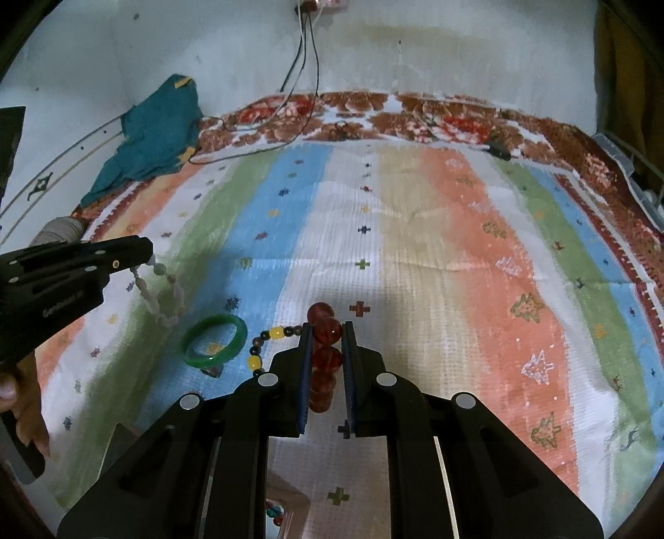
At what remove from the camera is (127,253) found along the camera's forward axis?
123 mm

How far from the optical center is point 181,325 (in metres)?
0.248

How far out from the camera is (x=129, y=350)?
22.0cm

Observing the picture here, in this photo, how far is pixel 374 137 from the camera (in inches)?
22.67

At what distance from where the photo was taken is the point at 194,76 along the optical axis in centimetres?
68.4

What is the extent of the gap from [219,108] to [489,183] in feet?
3.192

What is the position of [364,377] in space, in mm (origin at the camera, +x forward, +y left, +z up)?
(81, -11, -36)

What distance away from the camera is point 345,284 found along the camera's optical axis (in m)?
0.266

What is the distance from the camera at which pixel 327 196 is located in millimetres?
391

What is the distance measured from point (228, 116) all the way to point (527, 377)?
1.063 metres

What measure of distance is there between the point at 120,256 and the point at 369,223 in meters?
0.286

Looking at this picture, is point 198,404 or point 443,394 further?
point 443,394

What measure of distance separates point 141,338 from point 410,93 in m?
0.927

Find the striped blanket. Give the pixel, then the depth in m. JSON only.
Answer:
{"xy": [415, 249], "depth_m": 0.291}

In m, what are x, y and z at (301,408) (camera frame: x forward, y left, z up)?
(0.071, 0.009, -0.042)

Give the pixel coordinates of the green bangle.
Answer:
(216,341)

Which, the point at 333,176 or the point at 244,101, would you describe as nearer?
the point at 333,176

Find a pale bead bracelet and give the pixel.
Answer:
[160,292]

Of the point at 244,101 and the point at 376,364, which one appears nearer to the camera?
the point at 376,364

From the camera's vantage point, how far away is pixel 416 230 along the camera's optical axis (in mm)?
317
